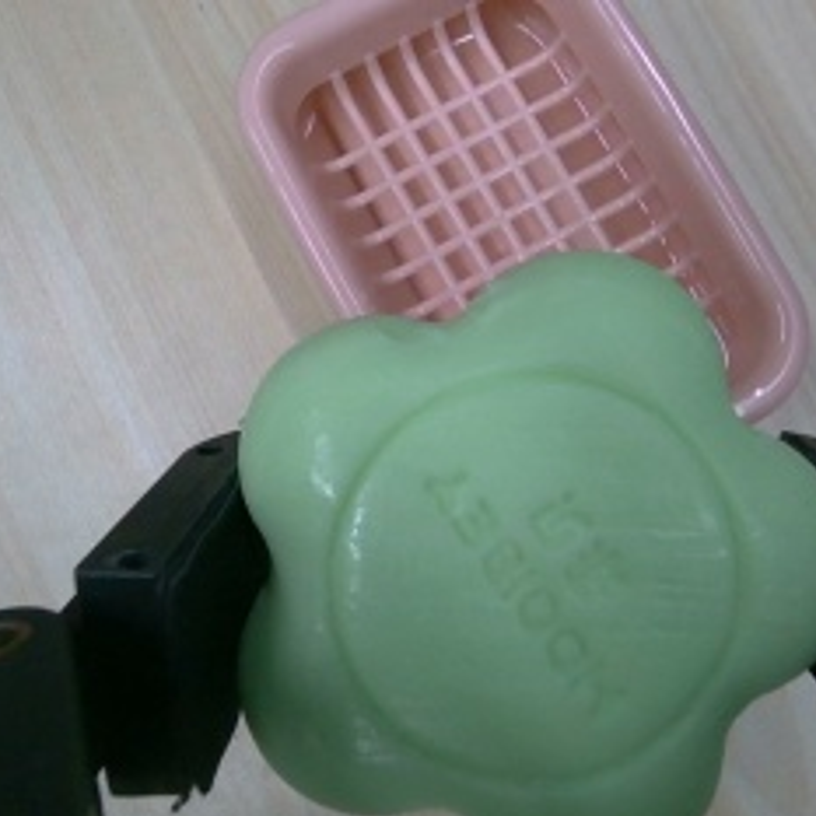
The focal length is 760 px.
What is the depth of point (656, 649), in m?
0.068
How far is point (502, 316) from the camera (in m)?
0.072
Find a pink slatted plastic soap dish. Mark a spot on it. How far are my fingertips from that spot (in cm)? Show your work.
Where the fingertips would meet: pixel (506, 478), depth: about 11.2 cm
Pink slatted plastic soap dish: pixel (478, 138), depth: about 17.2 cm
Ahead = object depth - fingertip depth = 17.2 - 11.2 = 6.0 cm
Right of the fingertips: about -0.2 cm
Down from the fingertips: about -7.3 cm
Straight-line distance = sqrt(ahead^2 + right^2 + down^2) = sqrt(6.0^2 + (-0.2)^2 + (-7.3)^2) = 9.5 cm
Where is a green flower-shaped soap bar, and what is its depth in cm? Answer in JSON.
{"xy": [558, 548], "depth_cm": 6.7}
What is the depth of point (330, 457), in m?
0.070
